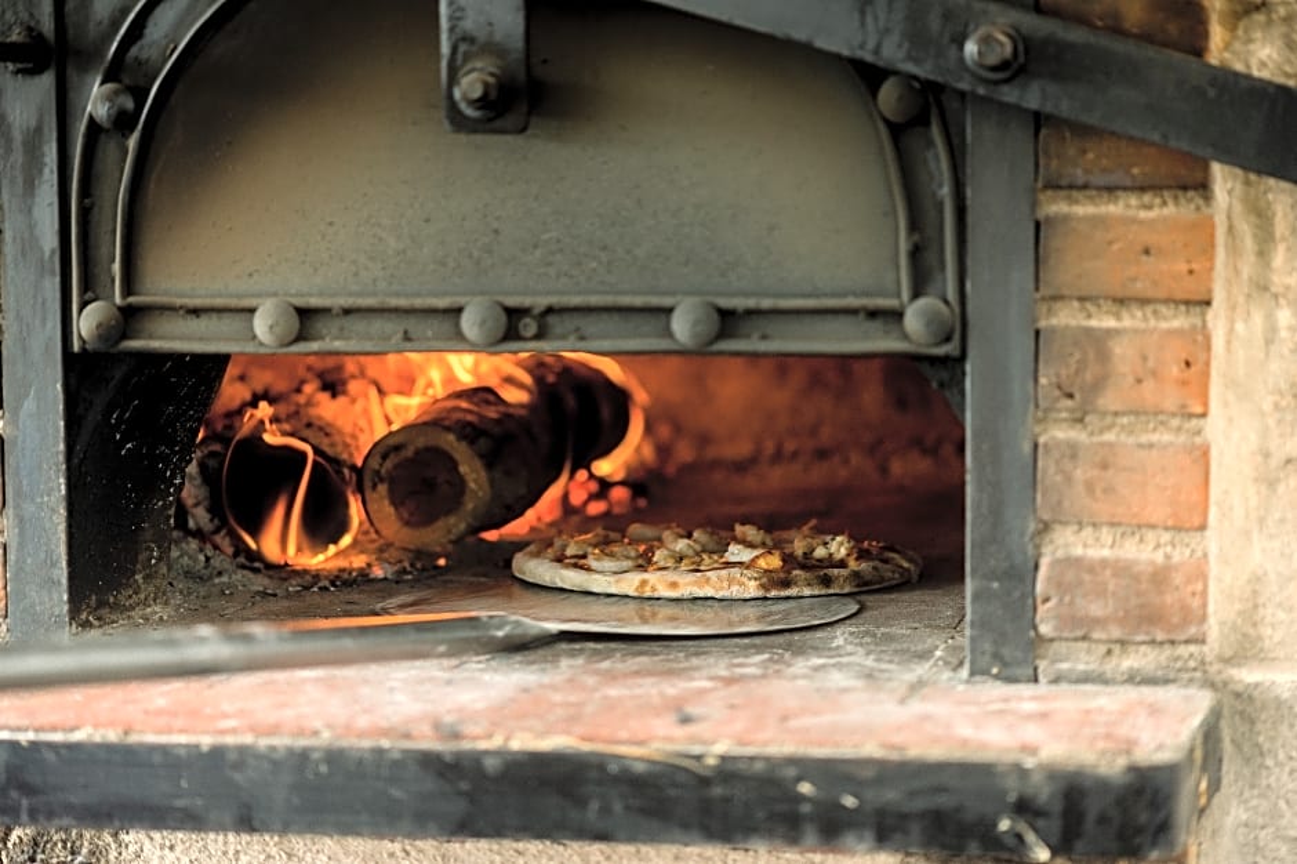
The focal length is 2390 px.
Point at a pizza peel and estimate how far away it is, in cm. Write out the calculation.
Location: (622, 609)
Endpoints: (387, 601), (858, 609)
Apparent span = √((858 - 387)² + (609 - 601)²) = 471 px
Actual span ≈ 33.5 cm
Depth = focal length · actual span / apparent span = 2390 · 33.5 / 471 = 170.0 cm
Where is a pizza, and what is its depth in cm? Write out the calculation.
Location: (715, 562)
Endpoints: (513, 562), (919, 565)
Apparent span = √((919 - 513)² + (565 - 562)²) = 406 px
Actual span ≈ 30.5 cm
Depth = focal length · actual span / apparent span = 2390 · 30.5 / 406 = 179.5 cm
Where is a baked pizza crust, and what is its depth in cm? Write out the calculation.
Location: (723, 577)
Endpoints: (519, 577), (916, 574)
Apparent span = √((916 - 519)² + (577 - 574)²) = 397 px
Actual span ≈ 29.2 cm
Depth = focal length · actual span / apparent span = 2390 · 29.2 / 397 = 175.8 cm
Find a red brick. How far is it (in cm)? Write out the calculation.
Location: (1122, 599)
Endpoints: (1036, 596), (1206, 601)
Apparent span = √((1206 - 1036)² + (601 - 596)²) = 170 px
Actual span ≈ 10.6 cm
Depth = focal length · actual span / apparent span = 2390 · 10.6 / 170 = 149.0 cm
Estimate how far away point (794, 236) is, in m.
1.517
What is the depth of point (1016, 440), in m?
1.481
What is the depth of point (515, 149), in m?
1.533
